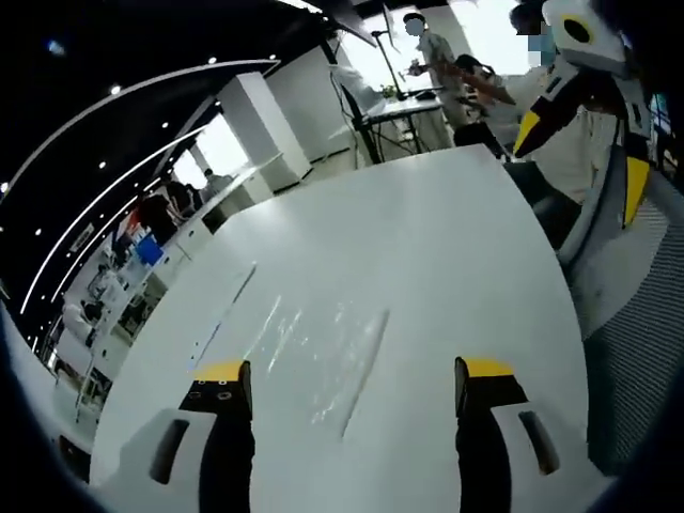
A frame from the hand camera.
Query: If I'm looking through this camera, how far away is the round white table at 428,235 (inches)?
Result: Depth: 13.7 inches.
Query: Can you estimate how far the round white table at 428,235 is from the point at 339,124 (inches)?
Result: About 185.2 inches.
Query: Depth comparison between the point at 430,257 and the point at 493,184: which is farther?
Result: I think the point at 493,184.
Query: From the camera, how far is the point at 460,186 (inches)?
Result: Its depth is about 16.3 inches.
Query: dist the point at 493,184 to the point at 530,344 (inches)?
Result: Around 13.2 inches.
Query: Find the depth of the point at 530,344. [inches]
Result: Depth: 6.2 inches.
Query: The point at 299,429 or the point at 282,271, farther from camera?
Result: That's the point at 282,271.
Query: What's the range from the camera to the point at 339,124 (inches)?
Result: The depth is 163.8 inches.
